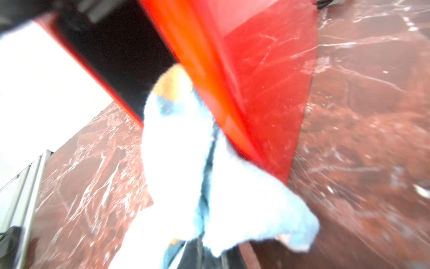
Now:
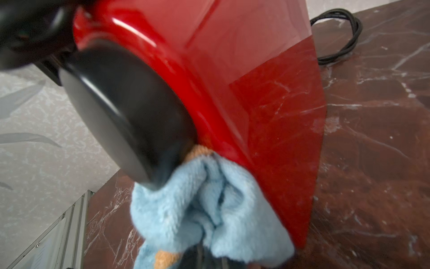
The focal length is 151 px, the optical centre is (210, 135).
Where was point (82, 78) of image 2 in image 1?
moved
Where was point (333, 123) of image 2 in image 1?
[322, 63]
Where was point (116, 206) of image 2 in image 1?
[75, 163]
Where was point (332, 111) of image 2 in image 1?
[322, 51]
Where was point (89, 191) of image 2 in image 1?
[49, 152]
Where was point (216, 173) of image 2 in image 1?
moved
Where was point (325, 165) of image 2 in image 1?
[309, 105]
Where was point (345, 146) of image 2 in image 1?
[332, 84]
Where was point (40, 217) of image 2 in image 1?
out of view
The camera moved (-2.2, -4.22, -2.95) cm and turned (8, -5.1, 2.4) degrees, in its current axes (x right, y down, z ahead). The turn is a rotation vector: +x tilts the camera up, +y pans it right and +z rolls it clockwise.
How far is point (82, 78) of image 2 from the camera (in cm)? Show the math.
Same point in image 1: it moved, so can't triangulate
Estimated depth ≈ 4.9 cm
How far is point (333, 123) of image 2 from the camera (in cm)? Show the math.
Same point in image 1: (322, 63)
Lens distortion: small, but non-square pixels can throw off triangulation
Estimated depth ≈ 19.5 cm
